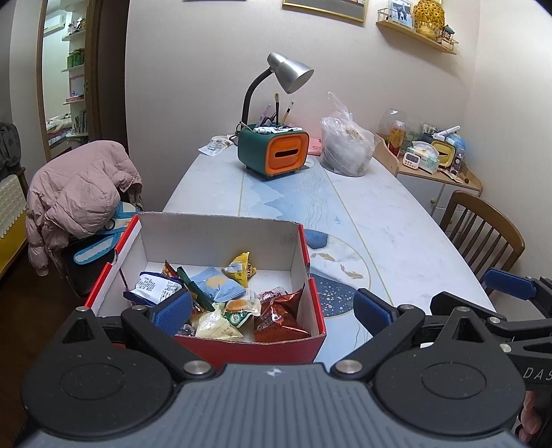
Depth check: is the spot at x=397, y=210 in front of the spot at x=106, y=231 from the camera's point of view? Yes or no?
Answer: Yes
Depth check: is the spot at x=392, y=152 in front of the spot at x=163, y=243 from the camera's point of view? Yes or no?
Answer: No
Depth check: is the spot at x=308, y=70 in front of the spot at x=180, y=397 from the camera's point of view? Yes or no?
Answer: No
Along the viewing direction, how far away is the spot at x=366, y=50? No need to be exact. Answer in a sentence.
Answer: The camera is 37 inches from the spot at x=366, y=50.
